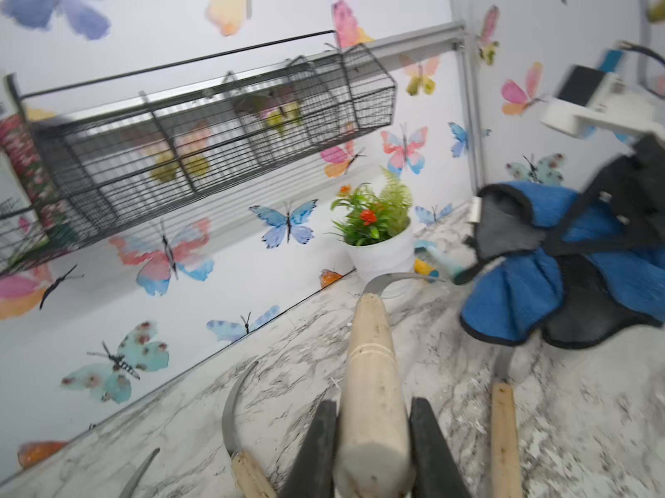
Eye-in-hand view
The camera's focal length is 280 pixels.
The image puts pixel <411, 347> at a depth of 39.1 centimetres.
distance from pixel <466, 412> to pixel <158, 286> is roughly 52.2 centimetres
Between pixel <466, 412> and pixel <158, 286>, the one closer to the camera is pixel <466, 412>.
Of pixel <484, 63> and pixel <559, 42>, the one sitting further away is pixel <484, 63>.
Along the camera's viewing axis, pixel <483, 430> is 26.9 centimetres out.
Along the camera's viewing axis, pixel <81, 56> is 42.3 centimetres out.
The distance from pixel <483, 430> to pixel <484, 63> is 71.5 centimetres.
